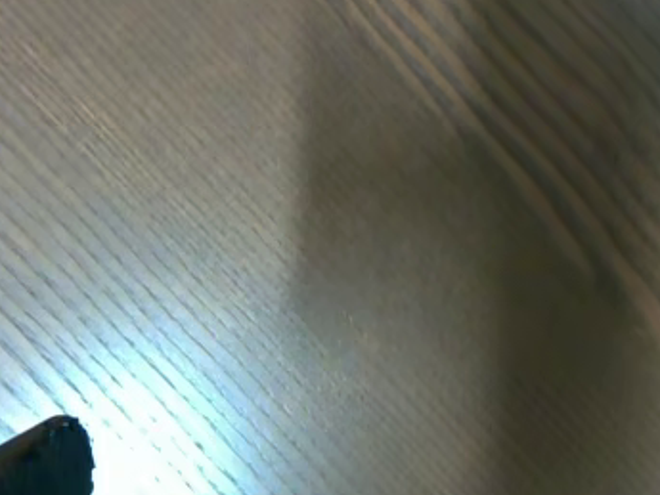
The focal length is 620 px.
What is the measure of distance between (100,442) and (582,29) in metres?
0.245

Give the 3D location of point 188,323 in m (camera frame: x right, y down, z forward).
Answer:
(-0.051, 0.028, 0.232)

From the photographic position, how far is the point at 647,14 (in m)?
0.247

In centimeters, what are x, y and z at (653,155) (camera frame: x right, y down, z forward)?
(13.4, -3.8, 24.6)

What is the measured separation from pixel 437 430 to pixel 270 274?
0.286ft

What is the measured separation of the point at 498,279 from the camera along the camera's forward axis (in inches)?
9.46

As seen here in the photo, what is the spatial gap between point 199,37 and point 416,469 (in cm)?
18.3

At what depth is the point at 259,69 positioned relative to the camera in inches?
9.30

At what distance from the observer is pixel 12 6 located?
23.1 cm

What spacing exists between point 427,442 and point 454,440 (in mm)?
11

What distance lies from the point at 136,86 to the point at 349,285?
10.8 cm

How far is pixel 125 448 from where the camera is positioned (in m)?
0.230

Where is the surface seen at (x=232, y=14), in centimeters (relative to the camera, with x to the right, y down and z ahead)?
(-3.7, -8.9, 23.6)

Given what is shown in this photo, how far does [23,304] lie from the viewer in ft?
0.751

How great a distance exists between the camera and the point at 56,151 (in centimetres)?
23.1

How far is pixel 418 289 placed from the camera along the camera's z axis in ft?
0.782

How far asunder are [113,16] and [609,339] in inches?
8.99

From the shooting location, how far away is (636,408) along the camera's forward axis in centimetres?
24.3
